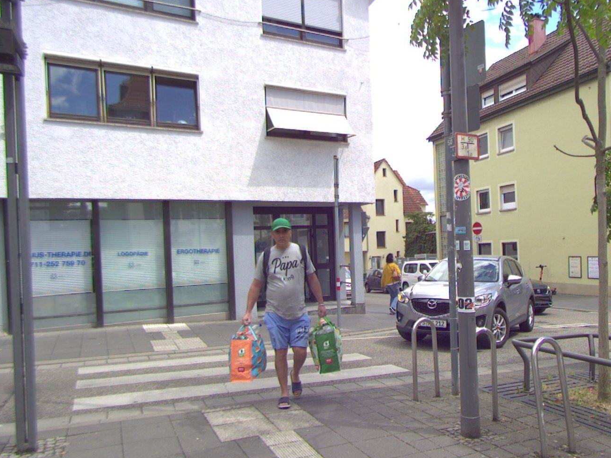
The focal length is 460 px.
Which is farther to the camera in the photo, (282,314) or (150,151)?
(150,151)

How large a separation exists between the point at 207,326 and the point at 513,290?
6227mm

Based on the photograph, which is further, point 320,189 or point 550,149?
point 550,149

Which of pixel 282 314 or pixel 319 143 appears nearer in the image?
pixel 282 314

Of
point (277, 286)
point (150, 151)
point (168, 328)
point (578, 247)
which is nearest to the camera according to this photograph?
point (277, 286)

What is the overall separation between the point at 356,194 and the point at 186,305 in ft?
16.6

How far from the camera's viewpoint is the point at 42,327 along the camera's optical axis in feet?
31.3

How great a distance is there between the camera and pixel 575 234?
61.3ft

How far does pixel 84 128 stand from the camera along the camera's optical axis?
1004 cm

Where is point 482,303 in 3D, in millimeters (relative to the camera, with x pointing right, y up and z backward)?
(2962, -1187, -7448)

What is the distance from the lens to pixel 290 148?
38.5 feet

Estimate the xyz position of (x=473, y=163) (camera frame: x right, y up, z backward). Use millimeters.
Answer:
(9240, 3485, -24835)

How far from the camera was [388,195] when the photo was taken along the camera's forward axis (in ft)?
144

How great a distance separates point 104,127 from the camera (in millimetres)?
10163

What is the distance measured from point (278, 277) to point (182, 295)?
699cm

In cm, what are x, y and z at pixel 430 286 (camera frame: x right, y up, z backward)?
(216, -95, -777)

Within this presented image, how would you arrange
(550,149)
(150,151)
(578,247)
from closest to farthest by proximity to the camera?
(150,151) → (578,247) → (550,149)

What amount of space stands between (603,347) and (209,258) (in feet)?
27.5

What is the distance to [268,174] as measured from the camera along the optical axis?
11513 mm

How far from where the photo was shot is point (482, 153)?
24.1 m

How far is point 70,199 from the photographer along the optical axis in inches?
402

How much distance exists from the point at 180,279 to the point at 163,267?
477mm

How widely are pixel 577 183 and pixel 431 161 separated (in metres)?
10.9
